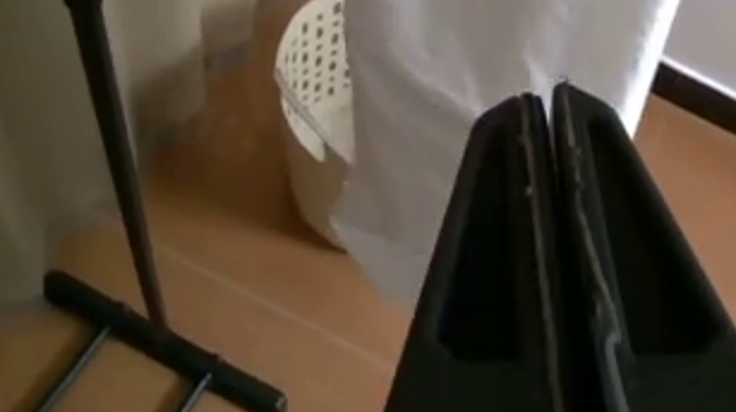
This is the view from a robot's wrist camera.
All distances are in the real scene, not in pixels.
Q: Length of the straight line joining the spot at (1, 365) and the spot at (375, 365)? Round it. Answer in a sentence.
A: The Euclidean distance from the spot at (1, 365) to the spot at (375, 365) measures 0.5 m.
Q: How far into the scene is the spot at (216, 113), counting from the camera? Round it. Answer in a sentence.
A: The depth at the spot at (216, 113) is 1.5 m.
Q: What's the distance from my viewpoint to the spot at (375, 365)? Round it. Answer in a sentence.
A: The spot at (375, 365) sits 1.3 m from the camera.
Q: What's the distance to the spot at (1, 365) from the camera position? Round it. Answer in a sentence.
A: The distance between the camera and the spot at (1, 365) comes out to 1.2 m.
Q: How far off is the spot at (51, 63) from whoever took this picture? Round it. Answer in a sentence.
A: The depth at the spot at (51, 63) is 1.0 m.
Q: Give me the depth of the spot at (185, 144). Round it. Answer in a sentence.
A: As far as I can tell, the spot at (185, 144) is 1.4 m from the camera.
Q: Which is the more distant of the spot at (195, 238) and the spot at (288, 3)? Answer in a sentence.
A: Of the spot at (195, 238) and the spot at (288, 3), the one farther from the camera is the spot at (288, 3).
